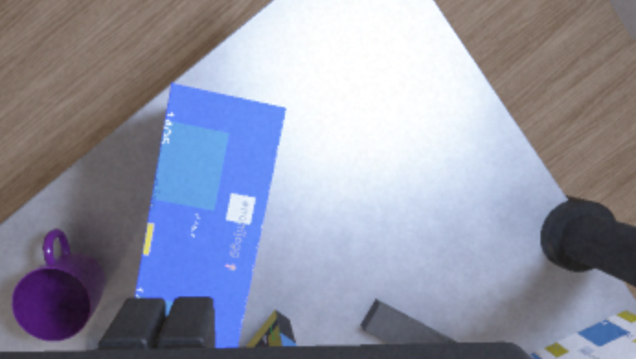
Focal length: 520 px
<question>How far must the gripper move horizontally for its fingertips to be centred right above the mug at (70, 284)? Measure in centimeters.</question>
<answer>22.7 centimetres</answer>
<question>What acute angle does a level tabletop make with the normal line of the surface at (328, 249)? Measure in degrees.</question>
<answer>90 degrees</answer>
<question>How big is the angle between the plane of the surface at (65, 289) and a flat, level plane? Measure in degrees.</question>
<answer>1 degree</answer>
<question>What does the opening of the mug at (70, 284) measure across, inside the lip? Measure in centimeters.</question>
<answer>7.8 centimetres</answer>
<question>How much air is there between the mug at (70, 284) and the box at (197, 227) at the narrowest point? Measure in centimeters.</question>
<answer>7.6 centimetres</answer>
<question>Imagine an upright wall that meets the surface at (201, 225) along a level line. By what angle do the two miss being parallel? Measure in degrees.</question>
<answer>90 degrees</answer>
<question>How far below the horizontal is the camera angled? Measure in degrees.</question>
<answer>79 degrees</answer>
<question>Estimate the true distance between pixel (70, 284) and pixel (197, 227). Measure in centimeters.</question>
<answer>32.2 centimetres</answer>
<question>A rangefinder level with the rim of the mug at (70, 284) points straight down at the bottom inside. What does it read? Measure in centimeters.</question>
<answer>8.3 centimetres</answer>
